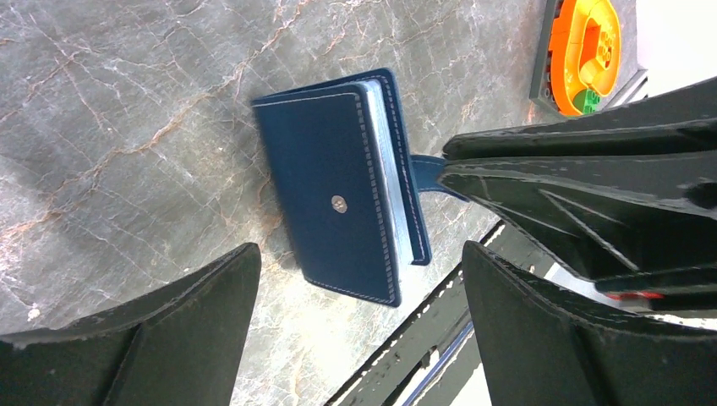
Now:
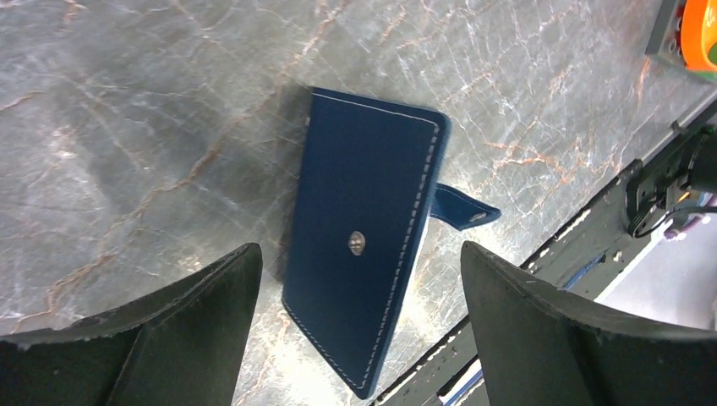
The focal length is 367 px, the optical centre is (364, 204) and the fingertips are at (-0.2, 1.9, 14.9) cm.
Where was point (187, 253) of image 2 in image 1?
[139, 220]
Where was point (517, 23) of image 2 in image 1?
[432, 57]
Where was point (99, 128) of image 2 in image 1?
[67, 84]
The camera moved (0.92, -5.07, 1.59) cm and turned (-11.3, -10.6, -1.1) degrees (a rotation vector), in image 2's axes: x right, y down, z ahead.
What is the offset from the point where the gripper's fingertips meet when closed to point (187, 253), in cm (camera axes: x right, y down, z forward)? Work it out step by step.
Match in image 1: (139, 220)
Lens distortion: small
With the camera's turn undone = (139, 220) rotated by (11.3, 10.6, 1.1) degrees = (222, 145)
Shift in y = 145 − 253 = -108 px
Pixels from centre = 145 − 204 = -59 px
Depth = (focal length × move down − pixels from centre × move ahead) / shift = (367 × (-5.07) − (-59) × 1.59) / (-108) = (-1860.69 − (-93.81)) / (-108) = -1766.88 / (-108) = 16.4 cm
Right of the camera = (x − centre x) × depth / focal length = (187 − 364) × 16.4 / 367 = -7.9 cm
Down from the camera = (y − centre y) × depth / focal length = (253 − 204) × 16.4 / 367 = 2.2 cm
From the fingertips = (right, down, depth) − fingertips = (-7.9, 2.2, 16.4) − (-0.2, 1.9, 14.9) = (-7.7, 0.3, 1.5) cm
Between the fingers? no
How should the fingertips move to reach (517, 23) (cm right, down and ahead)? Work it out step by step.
Match in image 1: (432, 57)
Lens distortion: small
With the camera's turn undone = (432, 57) rotated by (11.3, 10.6, 1.1) degrees = (522, -46)
Shift in y = -46 − 23 = -69 px
Pixels from centre = -46 − 204 = -250 px
Depth = (focal length × move down − pixels from centre × move ahead) / shift = (367 × (-5.07) − (-250) × 1.59) / (-69) = (-1860.69 − (-397.5)) / (-69) = -1463.19 / (-69) = 21.2 cm
Right of the camera ≈ 8.9 cm
Down from the camera ≈ -10.6 cm
From the fingertips = (right, down, depth) − fingertips = (8.9, -10.6, 21.2) − (-0.2, 1.9, 14.9) = (9.1, -12.5, 6.3) cm
Between the fingers? no
